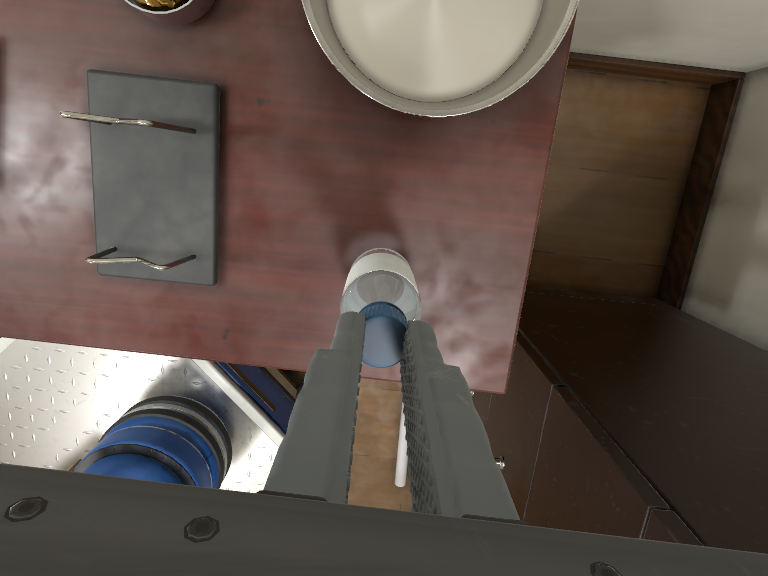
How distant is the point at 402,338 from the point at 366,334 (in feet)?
0.053

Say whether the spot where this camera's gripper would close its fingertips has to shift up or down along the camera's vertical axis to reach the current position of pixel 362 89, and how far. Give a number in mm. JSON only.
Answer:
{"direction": "up", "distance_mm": 133}

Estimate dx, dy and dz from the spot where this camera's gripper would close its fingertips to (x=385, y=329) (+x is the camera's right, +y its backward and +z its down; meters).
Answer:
(0.001, 0.002, -0.006)

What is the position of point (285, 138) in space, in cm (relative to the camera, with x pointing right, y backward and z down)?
(-6.4, -30.0, -9.7)

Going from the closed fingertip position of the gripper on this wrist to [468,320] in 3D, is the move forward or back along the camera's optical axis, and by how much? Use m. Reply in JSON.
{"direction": "forward", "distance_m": 0.125}

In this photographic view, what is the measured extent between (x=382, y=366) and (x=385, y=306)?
1.09 inches

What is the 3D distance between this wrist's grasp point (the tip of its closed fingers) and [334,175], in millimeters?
143

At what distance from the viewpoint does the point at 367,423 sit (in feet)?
3.797

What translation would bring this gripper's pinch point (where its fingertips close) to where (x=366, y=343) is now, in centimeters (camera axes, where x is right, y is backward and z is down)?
(-0.7, 0.0, 0.1)

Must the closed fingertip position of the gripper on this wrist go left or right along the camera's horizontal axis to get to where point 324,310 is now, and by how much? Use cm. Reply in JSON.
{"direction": "left", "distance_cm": 4.2}

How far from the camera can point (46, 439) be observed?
857 millimetres

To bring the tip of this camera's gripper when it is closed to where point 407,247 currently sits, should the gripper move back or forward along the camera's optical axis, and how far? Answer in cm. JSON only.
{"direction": "forward", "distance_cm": 11.2}

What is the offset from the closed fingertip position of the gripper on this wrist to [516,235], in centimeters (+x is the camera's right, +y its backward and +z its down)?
(9.1, -11.0, -6.0)

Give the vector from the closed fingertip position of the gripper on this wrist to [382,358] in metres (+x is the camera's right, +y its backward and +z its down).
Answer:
(0.000, -0.001, 0.008)

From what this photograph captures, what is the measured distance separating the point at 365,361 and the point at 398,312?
0.027m

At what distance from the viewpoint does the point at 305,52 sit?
0.942 ft

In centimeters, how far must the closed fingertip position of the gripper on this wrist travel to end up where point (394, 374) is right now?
14.1

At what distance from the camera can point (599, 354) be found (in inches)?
26.33

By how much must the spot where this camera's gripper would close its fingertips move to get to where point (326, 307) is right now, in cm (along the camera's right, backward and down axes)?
(-4.0, -12.2, -1.0)

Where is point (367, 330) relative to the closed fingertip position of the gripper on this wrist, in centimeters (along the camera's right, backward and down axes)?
(-0.7, 0.2, -0.5)
